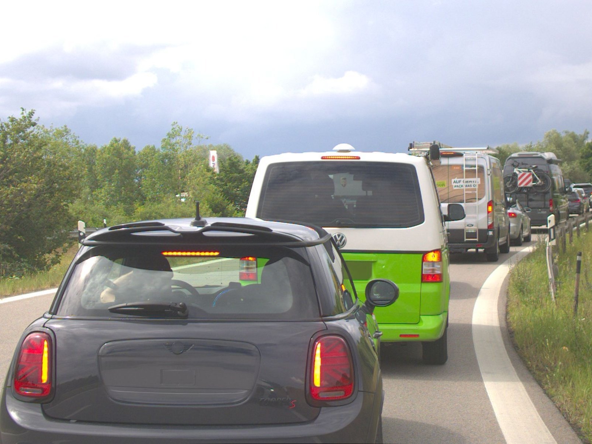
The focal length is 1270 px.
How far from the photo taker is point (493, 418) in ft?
29.3

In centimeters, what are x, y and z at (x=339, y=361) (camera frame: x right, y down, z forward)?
(18, 59, 538)

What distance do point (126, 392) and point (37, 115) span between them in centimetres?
2958

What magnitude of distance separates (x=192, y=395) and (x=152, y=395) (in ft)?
0.66

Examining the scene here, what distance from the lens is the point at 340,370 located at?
539cm

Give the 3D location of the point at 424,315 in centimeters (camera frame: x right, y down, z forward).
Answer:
(109, 79, 1078)

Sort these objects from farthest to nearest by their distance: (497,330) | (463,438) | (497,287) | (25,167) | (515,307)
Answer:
(25,167)
(497,287)
(515,307)
(497,330)
(463,438)

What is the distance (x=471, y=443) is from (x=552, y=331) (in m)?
5.45

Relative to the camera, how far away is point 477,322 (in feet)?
51.3

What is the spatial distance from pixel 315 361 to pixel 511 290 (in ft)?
50.9

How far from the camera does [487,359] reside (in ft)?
39.5

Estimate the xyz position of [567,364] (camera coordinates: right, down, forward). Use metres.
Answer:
(2.49, 1.30, 11.65)

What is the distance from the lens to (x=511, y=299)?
19.0m

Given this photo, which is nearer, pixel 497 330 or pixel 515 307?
pixel 497 330

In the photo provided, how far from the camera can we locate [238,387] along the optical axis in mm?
5380

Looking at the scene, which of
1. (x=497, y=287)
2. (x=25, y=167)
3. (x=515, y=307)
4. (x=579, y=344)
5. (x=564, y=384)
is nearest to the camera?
(x=564, y=384)

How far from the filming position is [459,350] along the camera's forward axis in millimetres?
12800

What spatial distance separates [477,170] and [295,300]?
22775mm

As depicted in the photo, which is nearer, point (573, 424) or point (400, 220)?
point (573, 424)

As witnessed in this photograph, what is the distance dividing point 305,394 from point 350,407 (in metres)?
0.24

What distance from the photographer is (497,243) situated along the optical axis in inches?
1092

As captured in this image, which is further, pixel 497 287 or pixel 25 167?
pixel 25 167

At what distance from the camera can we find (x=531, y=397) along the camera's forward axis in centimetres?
980
